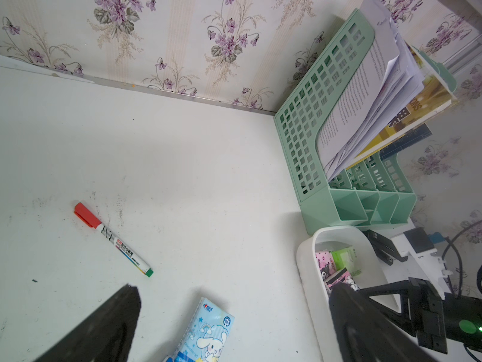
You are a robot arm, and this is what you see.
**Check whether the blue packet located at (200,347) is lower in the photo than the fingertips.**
Yes.

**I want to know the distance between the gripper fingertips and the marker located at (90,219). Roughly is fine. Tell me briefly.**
11 inches, roughly.

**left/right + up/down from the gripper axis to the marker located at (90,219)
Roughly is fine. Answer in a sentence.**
Move the gripper 8 inches to the left and 4 inches down.

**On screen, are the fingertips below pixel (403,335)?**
No.

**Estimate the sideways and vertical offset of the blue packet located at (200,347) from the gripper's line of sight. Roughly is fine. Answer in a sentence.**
Move 2 inches to the left and 8 inches down to align with the blue packet.

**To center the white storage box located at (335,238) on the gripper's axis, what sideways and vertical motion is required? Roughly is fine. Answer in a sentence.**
Move the gripper 8 inches to the right and 9 inches down.

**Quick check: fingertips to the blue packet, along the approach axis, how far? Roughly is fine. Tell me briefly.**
About 3 inches, forward only.

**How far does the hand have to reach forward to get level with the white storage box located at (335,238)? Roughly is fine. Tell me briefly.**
It's 11 inches.

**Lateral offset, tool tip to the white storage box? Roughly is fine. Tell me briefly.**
Close to 8 inches to the right.

